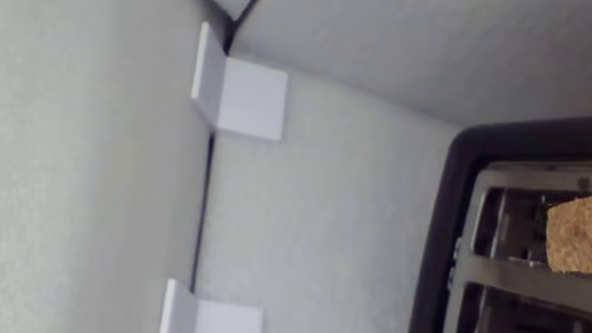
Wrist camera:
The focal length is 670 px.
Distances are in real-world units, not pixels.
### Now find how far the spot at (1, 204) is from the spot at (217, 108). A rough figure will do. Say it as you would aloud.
two hundred ninety millimetres

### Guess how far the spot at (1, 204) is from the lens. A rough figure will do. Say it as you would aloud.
three hundred eighty-three millimetres

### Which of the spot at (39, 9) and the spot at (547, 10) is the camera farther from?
the spot at (547, 10)

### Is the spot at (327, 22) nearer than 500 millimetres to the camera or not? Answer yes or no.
no

